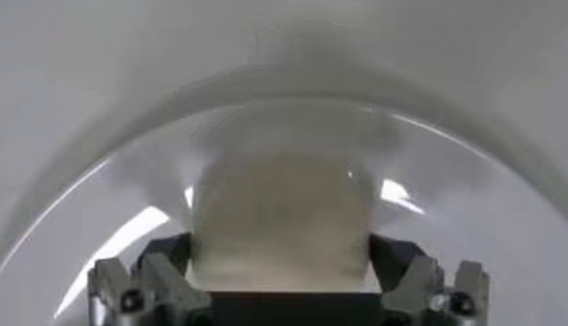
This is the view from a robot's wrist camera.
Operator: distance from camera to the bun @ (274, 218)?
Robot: 0.232 m
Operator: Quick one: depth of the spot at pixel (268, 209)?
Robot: 0.232 m
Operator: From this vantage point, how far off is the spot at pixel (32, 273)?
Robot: 0.225 m
